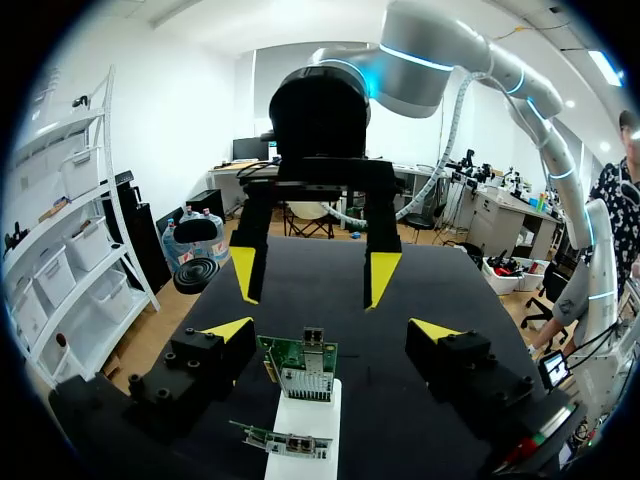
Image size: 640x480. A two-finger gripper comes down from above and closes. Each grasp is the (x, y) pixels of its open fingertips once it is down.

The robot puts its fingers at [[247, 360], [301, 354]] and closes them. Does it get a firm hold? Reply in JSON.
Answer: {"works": false, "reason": "finger_hits_object"}

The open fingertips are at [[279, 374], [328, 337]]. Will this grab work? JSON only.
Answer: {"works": false, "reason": "slips"}

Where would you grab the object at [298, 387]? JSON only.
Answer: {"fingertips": [[252, 352], [348, 360]]}

